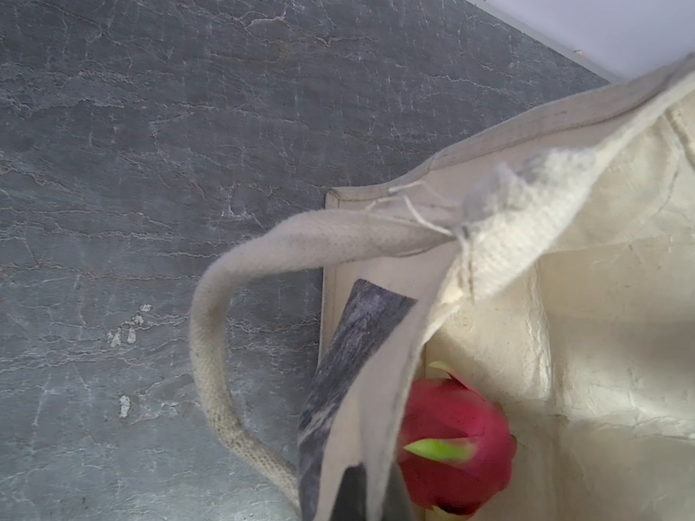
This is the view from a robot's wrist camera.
Does the spot at (278, 28) appear deeper in the image than the pink dragon fruit at (457, 444)? Return a boolean.
true
In this picture, how far from the camera is the spot at (337, 51)?
38.8 cm
Is the spot at (680, 183) nearer to the camera than the spot at (175, 213), or the other way round?
the spot at (680, 183)
The spot at (248, 469) or the spot at (666, 396), farther from camera?
the spot at (248, 469)
Please estimate how far the spot at (666, 396) lies from the pink dragon fruit at (457, 444).
15.2 cm
i need the depth for the spot at (482, 406)
25.8 cm
